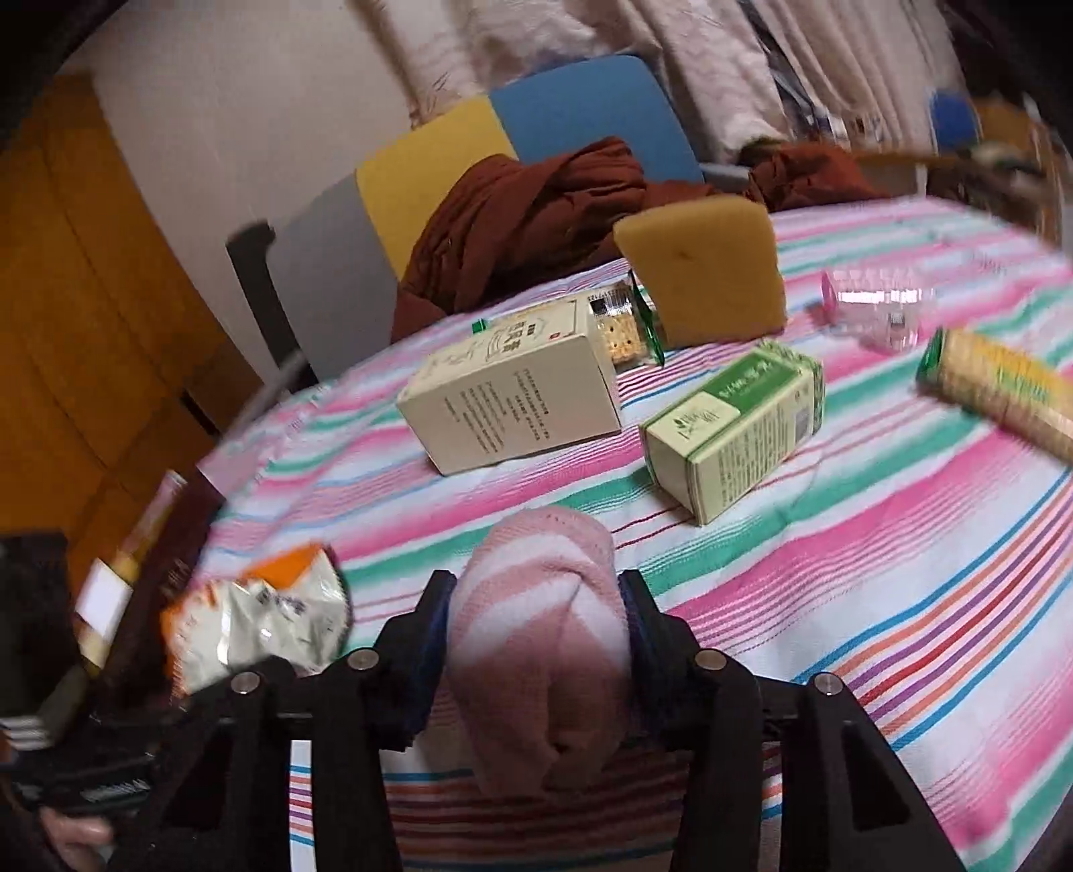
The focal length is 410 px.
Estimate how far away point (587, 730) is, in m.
0.077
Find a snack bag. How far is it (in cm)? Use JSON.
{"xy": [262, 618], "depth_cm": 13.0}
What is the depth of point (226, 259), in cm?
102.4
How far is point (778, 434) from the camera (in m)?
0.122
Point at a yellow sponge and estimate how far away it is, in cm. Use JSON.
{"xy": [705, 269], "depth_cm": 17.4}
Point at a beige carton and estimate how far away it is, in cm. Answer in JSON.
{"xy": [517, 396], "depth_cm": 17.5}
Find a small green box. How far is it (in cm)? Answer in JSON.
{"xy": [738, 423], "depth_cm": 11.5}
